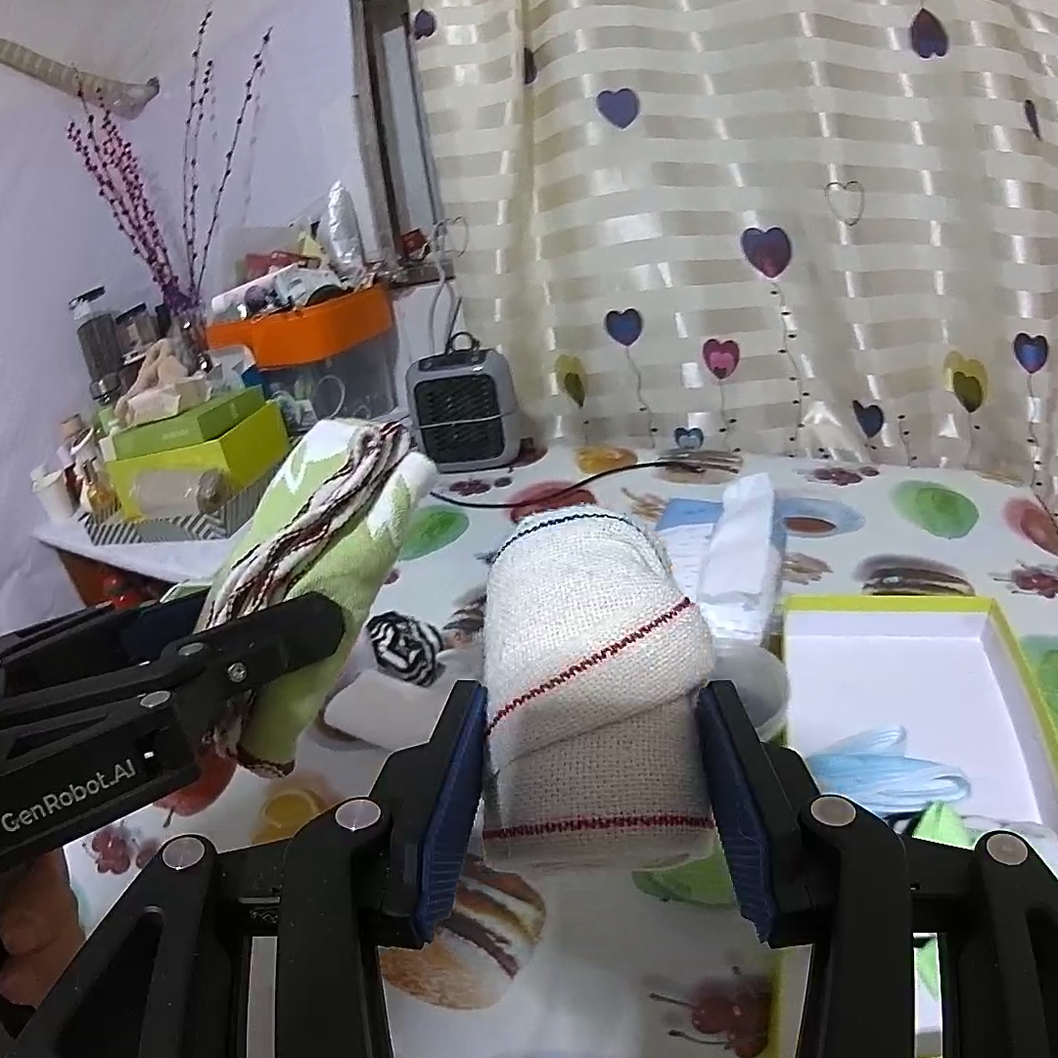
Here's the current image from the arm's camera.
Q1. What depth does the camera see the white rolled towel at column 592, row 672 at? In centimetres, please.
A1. 10.7cm

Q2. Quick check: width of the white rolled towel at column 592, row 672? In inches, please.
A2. 1.6in

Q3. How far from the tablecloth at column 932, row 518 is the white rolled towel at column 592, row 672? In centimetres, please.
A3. 49.0cm

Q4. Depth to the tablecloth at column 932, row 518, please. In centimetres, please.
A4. 48.2cm

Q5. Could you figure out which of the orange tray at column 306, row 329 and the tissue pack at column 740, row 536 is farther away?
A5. The orange tray

